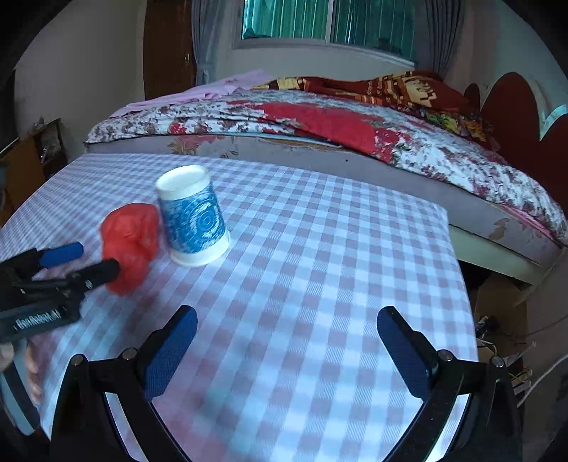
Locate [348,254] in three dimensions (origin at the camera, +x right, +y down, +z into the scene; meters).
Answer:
(0.068, 0.010, 0.229)

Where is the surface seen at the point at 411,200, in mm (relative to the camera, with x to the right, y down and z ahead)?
(213, -75, 322)

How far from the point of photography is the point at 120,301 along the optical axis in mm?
170

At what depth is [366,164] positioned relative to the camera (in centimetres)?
39.1

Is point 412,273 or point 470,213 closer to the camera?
point 412,273

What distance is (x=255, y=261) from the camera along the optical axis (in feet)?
0.718

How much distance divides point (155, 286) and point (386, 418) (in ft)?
0.770

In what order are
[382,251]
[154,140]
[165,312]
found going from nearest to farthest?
[165,312] < [382,251] < [154,140]

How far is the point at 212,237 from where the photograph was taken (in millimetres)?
204

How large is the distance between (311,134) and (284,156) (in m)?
0.074

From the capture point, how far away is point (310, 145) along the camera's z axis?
40.7cm

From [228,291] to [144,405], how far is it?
0.495 feet

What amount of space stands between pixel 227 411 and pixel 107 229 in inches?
8.03

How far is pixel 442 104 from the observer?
73.4cm

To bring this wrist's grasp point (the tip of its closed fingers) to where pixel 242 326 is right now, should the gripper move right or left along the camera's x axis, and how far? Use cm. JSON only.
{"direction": "left", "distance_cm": 3.6}

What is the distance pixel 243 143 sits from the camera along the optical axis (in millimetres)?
441

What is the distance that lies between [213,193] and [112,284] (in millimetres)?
133

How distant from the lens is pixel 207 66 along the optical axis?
4.440 ft

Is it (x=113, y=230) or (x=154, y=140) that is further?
(x=154, y=140)

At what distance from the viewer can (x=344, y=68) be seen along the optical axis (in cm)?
125.7

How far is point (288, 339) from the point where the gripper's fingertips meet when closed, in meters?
0.049

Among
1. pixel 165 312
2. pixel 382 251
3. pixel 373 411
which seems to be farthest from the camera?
pixel 382 251

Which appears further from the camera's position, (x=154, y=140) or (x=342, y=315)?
(x=154, y=140)

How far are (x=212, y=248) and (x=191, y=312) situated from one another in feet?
0.384

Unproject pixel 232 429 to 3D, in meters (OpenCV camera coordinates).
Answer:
(-0.036, 0.125, 0.105)

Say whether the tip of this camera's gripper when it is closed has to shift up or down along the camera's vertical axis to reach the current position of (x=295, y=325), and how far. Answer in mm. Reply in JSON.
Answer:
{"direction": "down", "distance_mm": 29}

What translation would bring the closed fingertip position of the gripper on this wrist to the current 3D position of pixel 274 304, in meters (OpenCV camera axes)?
(-0.011, 0.014, 0.055)
